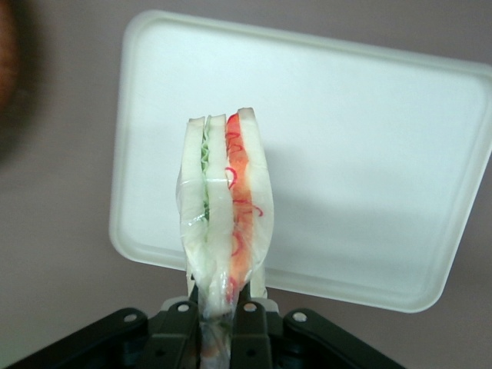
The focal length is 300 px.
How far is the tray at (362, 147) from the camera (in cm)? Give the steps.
Actual size ≈ 27.4 cm
Edges: (275, 287), (317, 37)
Size in the image = sqrt((317 - 275)^2 + (287 - 37)^2) = 254 px
Distance from the camera = focal length * actual size / size in the image = 300 * 27.4 / 254 = 32.4 cm
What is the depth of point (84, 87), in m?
0.317
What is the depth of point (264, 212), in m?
0.136
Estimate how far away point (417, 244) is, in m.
0.329
